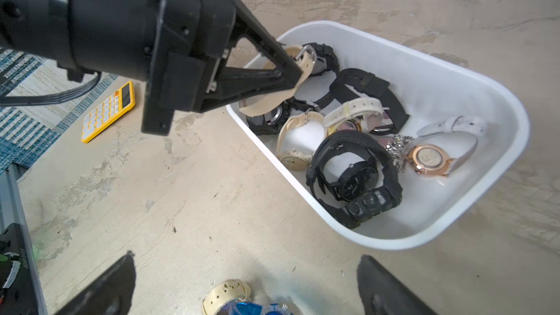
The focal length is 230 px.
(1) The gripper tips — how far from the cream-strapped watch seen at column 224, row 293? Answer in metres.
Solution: 0.113
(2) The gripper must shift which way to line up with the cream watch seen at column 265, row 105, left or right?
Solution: right
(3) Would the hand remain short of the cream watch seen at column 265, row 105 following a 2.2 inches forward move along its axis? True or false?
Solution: True
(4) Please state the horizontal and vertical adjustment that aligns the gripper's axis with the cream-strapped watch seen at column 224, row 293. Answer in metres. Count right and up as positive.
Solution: (-0.019, -0.098)
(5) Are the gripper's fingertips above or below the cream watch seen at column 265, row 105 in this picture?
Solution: Below
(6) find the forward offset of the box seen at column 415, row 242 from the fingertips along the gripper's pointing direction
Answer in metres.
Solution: 0.039
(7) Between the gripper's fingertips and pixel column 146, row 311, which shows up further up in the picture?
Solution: The gripper's fingertips
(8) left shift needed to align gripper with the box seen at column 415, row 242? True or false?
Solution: False
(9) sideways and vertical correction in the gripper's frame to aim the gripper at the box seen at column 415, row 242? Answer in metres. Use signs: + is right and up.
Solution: (0.105, -0.028)
